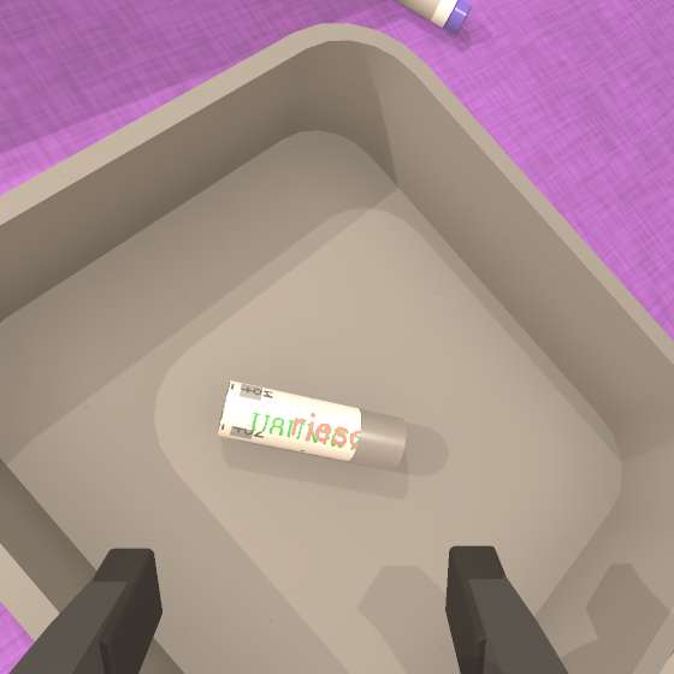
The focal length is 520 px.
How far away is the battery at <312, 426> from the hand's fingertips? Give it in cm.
The straight-line distance between the gripper tips and the battery at <312, 426> is 7.2 cm.
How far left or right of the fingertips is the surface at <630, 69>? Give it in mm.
The left/right displacement of the surface at <630, 69> relative to the tool tip is 186 mm right.
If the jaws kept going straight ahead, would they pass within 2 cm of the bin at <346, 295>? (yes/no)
no
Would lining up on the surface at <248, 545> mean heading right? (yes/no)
no
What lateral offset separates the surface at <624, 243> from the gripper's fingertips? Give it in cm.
Measured left/right from the fingertips, the surface at <624, 243> sits 16.3 cm right.
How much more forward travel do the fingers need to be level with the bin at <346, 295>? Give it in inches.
The fingertips would draw level with the bin at <346, 295> after a forward move of 4.9 in.
